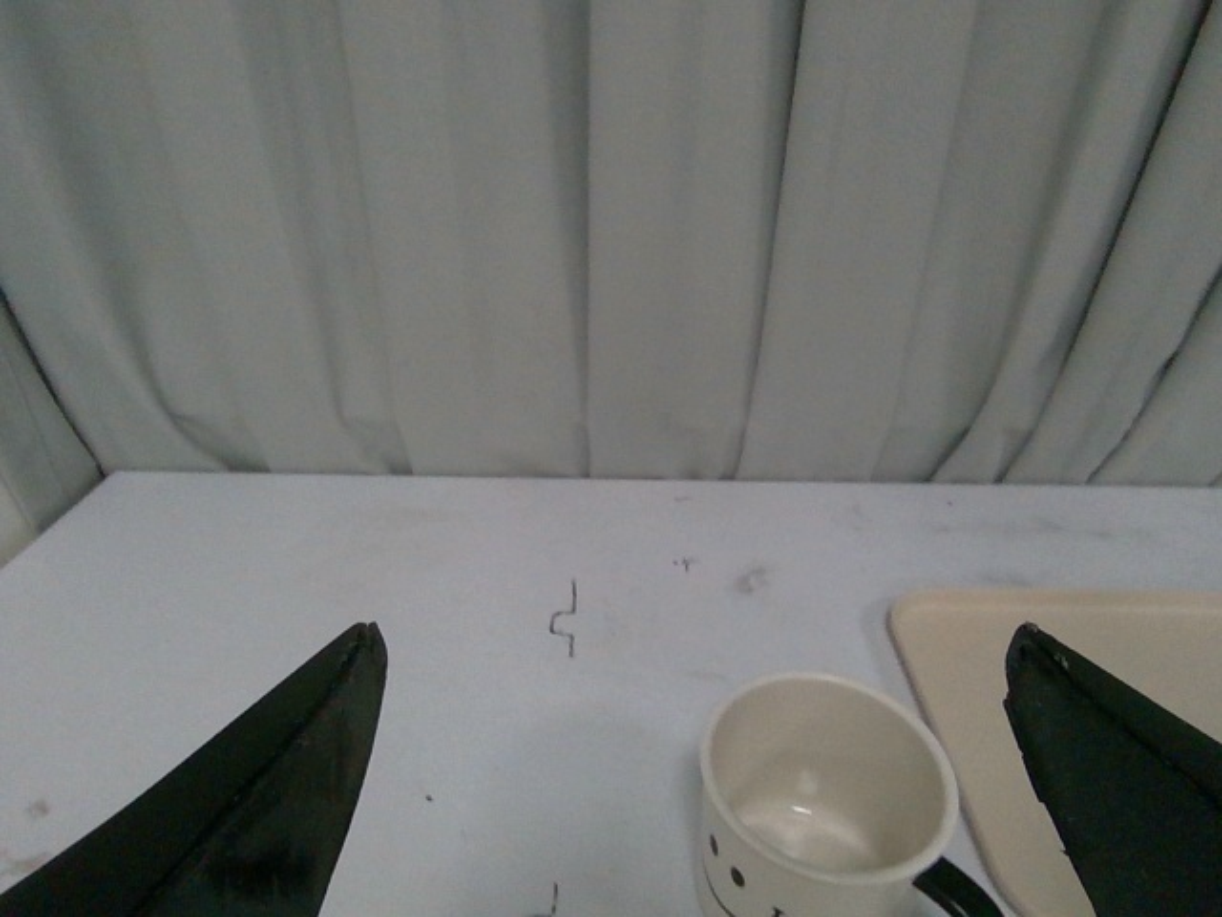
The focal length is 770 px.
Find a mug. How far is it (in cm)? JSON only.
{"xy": [821, 812], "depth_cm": 36.1}
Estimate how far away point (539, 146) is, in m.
0.455
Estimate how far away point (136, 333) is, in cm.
53.5
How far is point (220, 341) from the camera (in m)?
0.533
